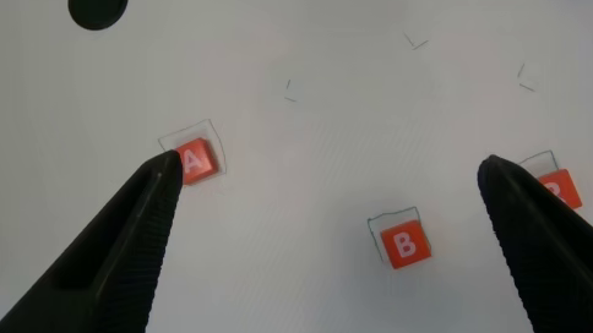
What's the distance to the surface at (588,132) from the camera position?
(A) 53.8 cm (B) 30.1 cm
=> B
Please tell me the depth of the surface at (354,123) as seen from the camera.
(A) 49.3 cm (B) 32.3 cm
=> B
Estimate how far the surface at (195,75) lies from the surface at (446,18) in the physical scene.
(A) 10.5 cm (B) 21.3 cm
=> B
